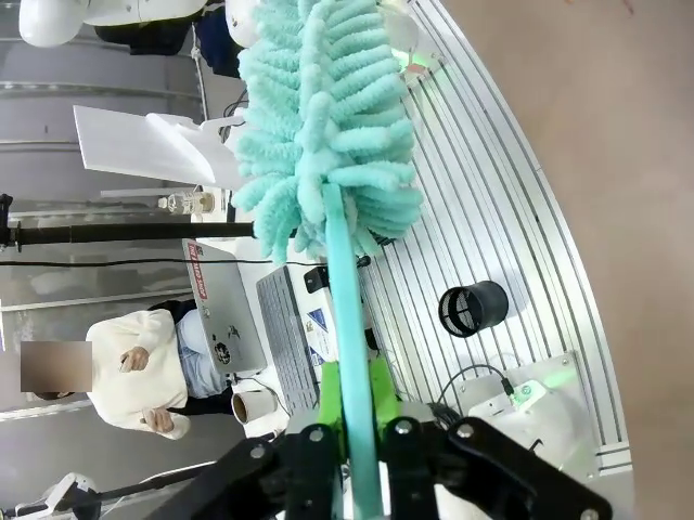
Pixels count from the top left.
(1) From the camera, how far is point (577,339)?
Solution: 526 mm
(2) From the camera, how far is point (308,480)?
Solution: 88 mm
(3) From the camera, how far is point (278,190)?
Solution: 174 mm
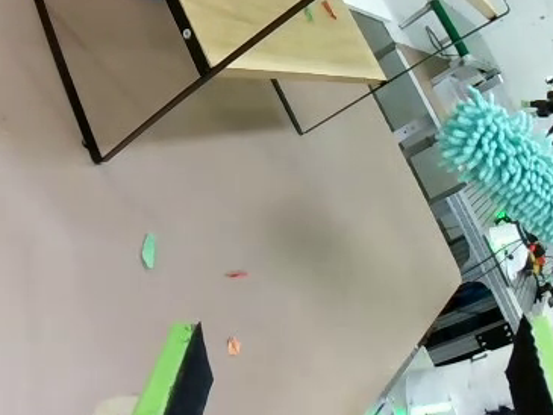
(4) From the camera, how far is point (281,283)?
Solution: 649 mm
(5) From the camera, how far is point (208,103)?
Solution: 685 mm
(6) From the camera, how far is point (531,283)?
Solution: 2222 mm
